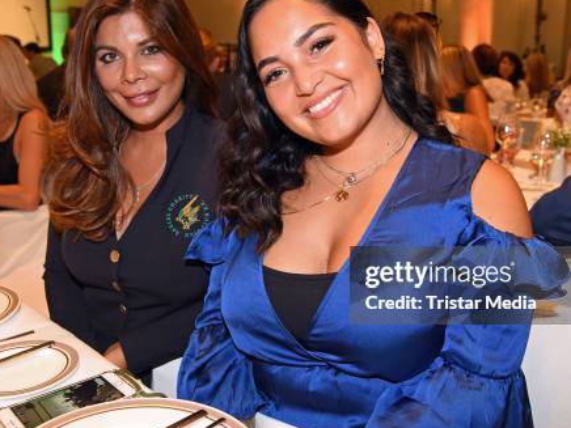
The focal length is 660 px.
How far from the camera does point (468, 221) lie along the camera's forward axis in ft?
4.28

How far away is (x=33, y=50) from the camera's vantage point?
9.41 metres

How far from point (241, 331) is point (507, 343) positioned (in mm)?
561

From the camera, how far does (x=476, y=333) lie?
1278 mm

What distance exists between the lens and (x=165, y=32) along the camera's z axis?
6.15 feet

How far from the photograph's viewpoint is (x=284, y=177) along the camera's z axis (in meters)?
1.66

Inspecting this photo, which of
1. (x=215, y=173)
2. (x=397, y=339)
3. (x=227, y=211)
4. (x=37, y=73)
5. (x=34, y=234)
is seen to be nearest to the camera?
(x=397, y=339)

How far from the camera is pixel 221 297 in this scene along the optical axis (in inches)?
59.8

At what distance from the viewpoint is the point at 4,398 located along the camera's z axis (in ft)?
4.03

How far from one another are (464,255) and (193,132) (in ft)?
3.30

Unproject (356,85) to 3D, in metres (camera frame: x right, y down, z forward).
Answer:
(0.15, -0.28, 1.42)

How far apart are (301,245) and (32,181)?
221 cm

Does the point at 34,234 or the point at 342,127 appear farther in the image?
the point at 34,234

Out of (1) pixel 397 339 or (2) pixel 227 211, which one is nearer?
(1) pixel 397 339

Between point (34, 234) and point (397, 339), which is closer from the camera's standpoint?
point (397, 339)

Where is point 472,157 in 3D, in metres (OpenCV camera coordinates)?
(0.39, -0.12, 1.40)

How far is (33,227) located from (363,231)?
2.21 meters

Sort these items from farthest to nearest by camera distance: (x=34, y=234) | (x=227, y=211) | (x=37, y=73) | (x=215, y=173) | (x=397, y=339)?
(x=37, y=73), (x=34, y=234), (x=215, y=173), (x=227, y=211), (x=397, y=339)

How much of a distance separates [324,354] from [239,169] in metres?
0.55

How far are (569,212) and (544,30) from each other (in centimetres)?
937

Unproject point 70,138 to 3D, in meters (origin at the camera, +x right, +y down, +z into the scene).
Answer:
(-0.67, -0.24, 2.04)

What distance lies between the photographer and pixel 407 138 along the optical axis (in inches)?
60.9

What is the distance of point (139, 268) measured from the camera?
1.88m
